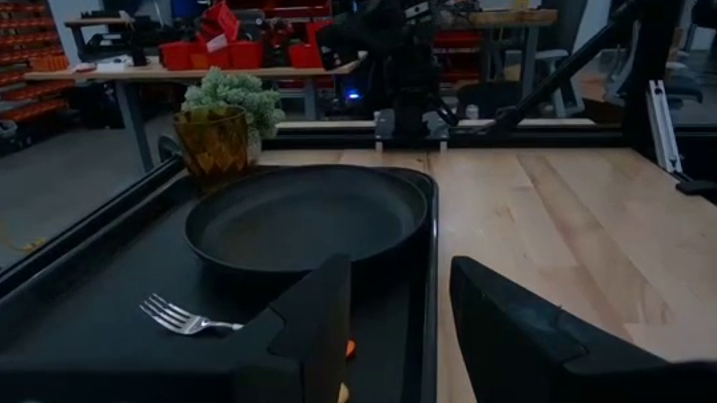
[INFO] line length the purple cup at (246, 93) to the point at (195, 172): No purple cup visible
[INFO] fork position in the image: (186, 319)
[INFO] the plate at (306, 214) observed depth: 51 centimeters
